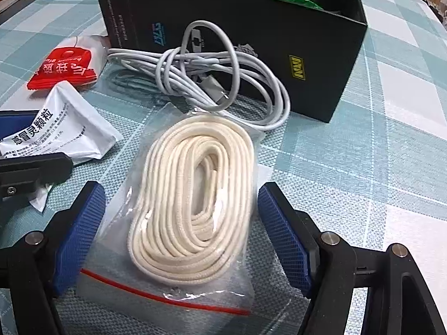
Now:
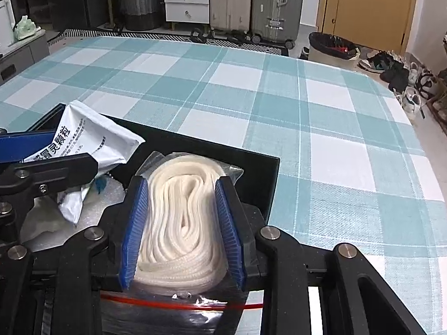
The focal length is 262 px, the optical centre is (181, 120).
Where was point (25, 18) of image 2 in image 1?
out of view
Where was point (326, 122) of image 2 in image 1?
[373, 2]
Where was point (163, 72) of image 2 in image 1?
out of view
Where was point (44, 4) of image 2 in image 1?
out of view
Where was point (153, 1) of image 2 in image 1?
out of view
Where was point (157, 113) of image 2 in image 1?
out of view
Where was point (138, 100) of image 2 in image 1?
out of view
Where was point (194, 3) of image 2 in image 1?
out of view
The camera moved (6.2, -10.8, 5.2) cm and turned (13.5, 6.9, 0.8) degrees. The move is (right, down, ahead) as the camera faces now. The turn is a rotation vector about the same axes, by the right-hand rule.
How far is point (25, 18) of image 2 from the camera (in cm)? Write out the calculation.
Match in image 1: out of view, so can't triangulate
Depth ≈ 92.6 cm
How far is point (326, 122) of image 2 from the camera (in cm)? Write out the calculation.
Match in image 1: (373, 2)
Lens distortion: too large to triangulate
Depth ≈ 29.5 cm
